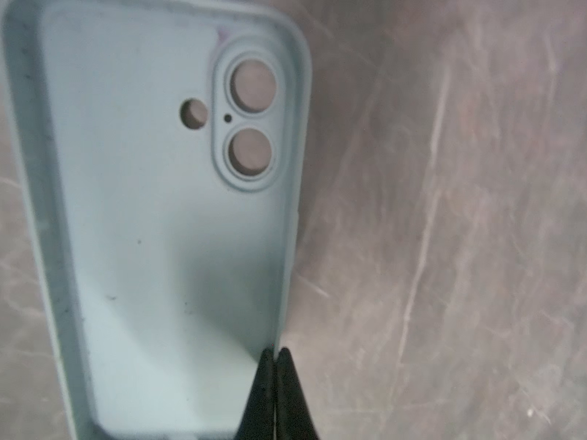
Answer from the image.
Query: What depth would a depth sensor at the camera report for point (74, 94)? Measure in centimeters. Return JSON.
Result: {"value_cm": 6.2}
Query: What depth would a depth sensor at the camera report for point (491, 215)? Measure in centimeters. Return JSON.
Result: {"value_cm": 11.7}
Query: What depth would a depth sensor at the camera report for point (364, 21)? Measure in centimeters. Return JSON.
Result: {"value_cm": 8.1}
Query: What depth would a depth sensor at the camera report for point (213, 77)? Measure in centimeters. Return JSON.
Result: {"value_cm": 6.9}
Query: What depth would a depth sensor at the camera report for point (319, 182)? Measure in centimeters. Return JSON.
Result: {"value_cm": 9.2}
Query: What depth would a depth sensor at the camera report for point (206, 92)? Measure in centimeters. Return JSON.
Result: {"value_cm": 6.9}
